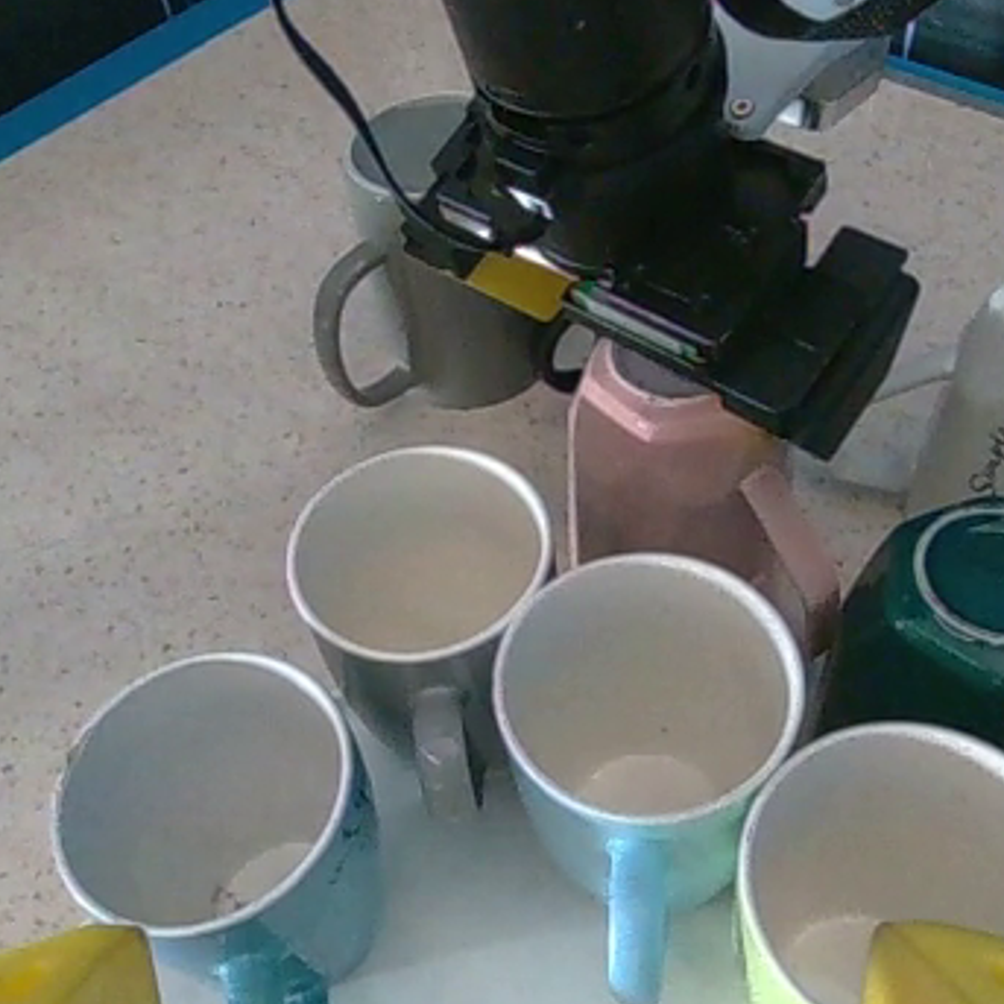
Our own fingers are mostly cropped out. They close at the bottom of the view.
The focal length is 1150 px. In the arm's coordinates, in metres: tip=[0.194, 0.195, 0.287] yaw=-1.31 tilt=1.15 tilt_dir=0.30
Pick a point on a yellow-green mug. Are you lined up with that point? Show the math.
Yellow-green mug: pixel (879, 823)
Where the gripper would land, going straight down: below the image
Offset right in the image ~ 0.083 m
Offset up in the image ~ 0.109 m
Image right, in the arm's axes = (cos(yaw), sin(yaw)) = (cos(-1.31), sin(-1.31)) = (0.258, -0.966)
Image up, in the arm's axes = (-sin(yaw), cos(yaw)) = (0.966, 0.258)
Move = offset right * image right + offset up * image up = 0.083 * (0.258, -0.966) + 0.109 * (0.966, 0.258) = (0.127, -0.052) m
Goal = tip + move = (0.194, 0.195) + (0.127, -0.052) = (0.321, 0.143) m
Length of the move = sqrt(0.127**2 + (-0.052)**2) = 0.137 m
Lined up (within 0.02 m)? 0.137 >= 0.02, so no
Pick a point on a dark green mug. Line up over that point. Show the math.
Dark green mug: pixel (976, 630)
Where the gripper would land, going straight down: below the image
Offset right in the image ~ 0.108 m
Offset up in the image ~ 0.141 m
Image right, in the arm's axes = (cos(yaw), sin(yaw)) = (cos(-1.31), sin(-1.31)) = (0.258, -0.966)
Image up, in the arm's axes = (-sin(yaw), cos(yaw)) = (0.966, 0.258)
Move = offset right * image right + offset up * image up = 0.108 * (0.258, -0.966) + 0.141 * (0.966, 0.258) = (0.164, -0.068) m
Goal = tip + move = (0.194, 0.195) + (0.164, -0.068) = (0.358, 0.127) m
Length of the move = sqrt(0.164**2 + (-0.068)**2) = 0.178 m
Lined up before moving (within 0.02 m)? 0.178 >= 0.02, so no
